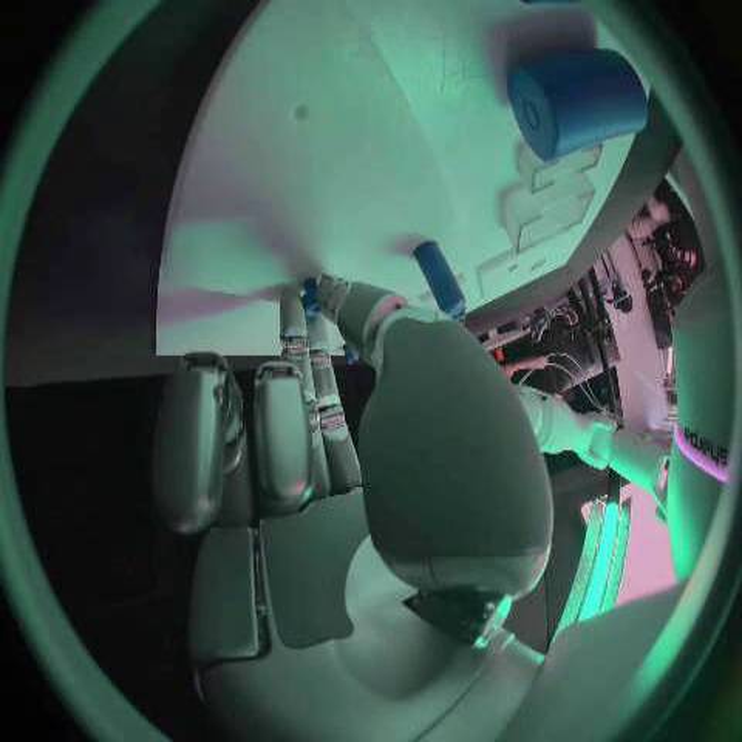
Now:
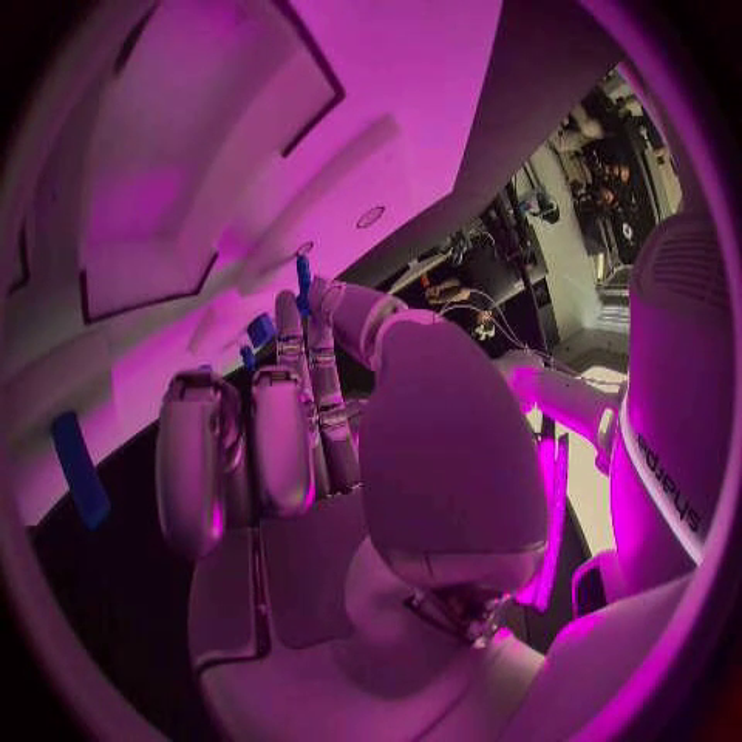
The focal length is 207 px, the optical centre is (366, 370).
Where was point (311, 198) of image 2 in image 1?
[535, 244]
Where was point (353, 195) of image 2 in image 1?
[541, 250]
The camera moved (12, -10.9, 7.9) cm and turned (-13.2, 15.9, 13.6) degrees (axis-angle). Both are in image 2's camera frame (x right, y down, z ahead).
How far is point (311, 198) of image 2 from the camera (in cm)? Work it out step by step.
In image 1: (535, 244)
Lens distortion: too large to triangulate
Estimated depth ≈ 8.1 cm
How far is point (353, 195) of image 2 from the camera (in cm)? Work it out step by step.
In image 1: (541, 250)
Lens distortion: too large to triangulate
Estimated depth ≈ 10.0 cm
